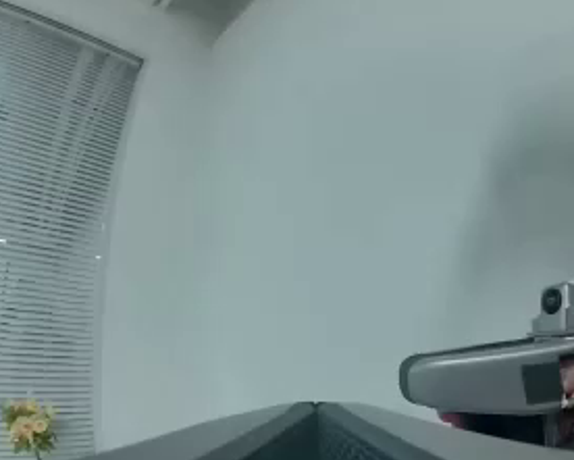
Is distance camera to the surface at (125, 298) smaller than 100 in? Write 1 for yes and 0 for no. 1
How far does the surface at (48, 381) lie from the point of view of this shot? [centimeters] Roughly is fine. 85
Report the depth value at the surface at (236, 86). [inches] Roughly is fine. 48
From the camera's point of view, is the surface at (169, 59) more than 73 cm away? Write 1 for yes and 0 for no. 1
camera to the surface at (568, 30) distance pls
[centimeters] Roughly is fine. 38
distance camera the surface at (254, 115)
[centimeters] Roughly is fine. 106
